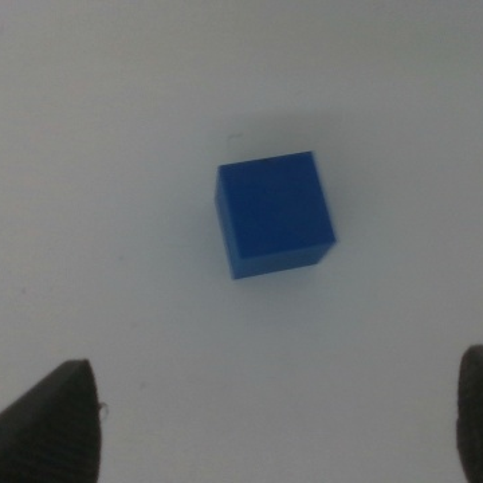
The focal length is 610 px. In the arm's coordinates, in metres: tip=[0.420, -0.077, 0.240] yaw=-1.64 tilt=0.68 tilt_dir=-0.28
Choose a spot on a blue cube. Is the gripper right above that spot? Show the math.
Blue cube: pixel (275, 213)
Where the gripper would land: (212, 419)
Offset right in the picture ~ 0.028 m
Offset up in the picture ~ 0.098 m
Picture right, in the arm's axes = (cos(yaw), sin(yaw)) = (cos(-1.64), sin(-1.64)) = (-0.069, -0.998)
Picture up, in the arm's axes = (-sin(yaw), cos(yaw)) = (0.998, -0.069)
Move = offset right * picture right + offset up * picture up = 0.028 * (-0.069, -0.998) + 0.098 * (0.998, -0.069) = (0.096, -0.035) m
Target = tip + move = (0.420, -0.077) + (0.096, -0.035) = (0.516, -0.112) m
Length of the move = sqrt(0.096**2 + (-0.035)**2) = 0.102 m
Lined up (within 0.02 m)? 0.102 >= 0.02, so no
